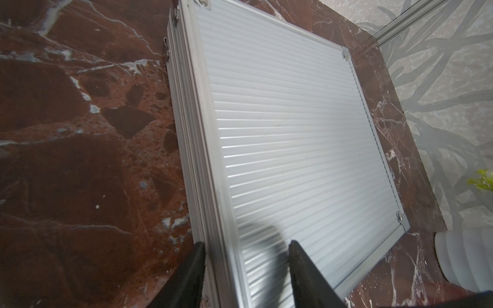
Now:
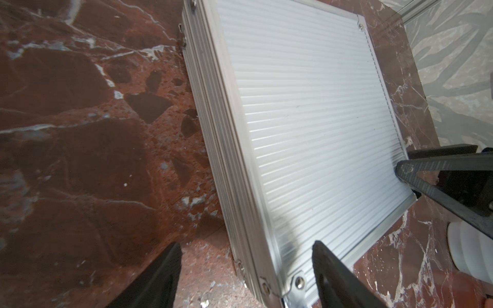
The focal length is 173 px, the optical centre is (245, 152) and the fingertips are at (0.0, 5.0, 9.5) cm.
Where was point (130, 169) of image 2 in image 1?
[104, 188]
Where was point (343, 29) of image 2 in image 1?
[328, 57]
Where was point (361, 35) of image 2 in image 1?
[346, 65]
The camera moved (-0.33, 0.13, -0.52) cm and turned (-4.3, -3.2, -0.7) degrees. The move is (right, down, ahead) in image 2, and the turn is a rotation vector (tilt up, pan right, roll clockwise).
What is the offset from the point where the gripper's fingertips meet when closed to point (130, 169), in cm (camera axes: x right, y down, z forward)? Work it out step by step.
In image 1: (104, 188)
Lens distortion: small
With the camera's turn undone = (104, 188) rotated by (4.3, 3.2, 0.7) degrees = (121, 172)
Shift in x = 121 − 130 = -9 px, too small to triangulate
Depth by eye ≈ 12.3 cm
Right of the camera = (x − centre x) × depth ÷ focal length = (130 − 245) × 12.3 ÷ 173 = -8.2 cm
Down from the camera = (y − centre y) × depth ÷ focal length = (169 − 152) × 12.3 ÷ 173 = 1.2 cm
Offset = (right, down, depth) − fingertips = (-8.2, 1.2, 12.3) − (0.0, 5.0, 9.5) = (-8.2, -3.8, 2.8) cm
Between the fingers? no
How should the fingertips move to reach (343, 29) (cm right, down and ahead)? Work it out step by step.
In image 1: (328, 57)
Lens distortion: small
With the camera's turn undone = (328, 57) rotated by (4.3, 3.2, 0.7) degrees = (346, 37)
Shift in y = 37 − 29 = 8 px, too small to triangulate
Depth by eye ≈ 18.2 cm
Right of the camera ≈ 10.3 cm
Down from the camera ≈ -12.2 cm
Offset = (right, down, depth) − fingertips = (10.3, -12.2, 18.2) − (0.0, 5.0, 9.5) = (10.3, -17.2, 8.7) cm
Between the fingers? no
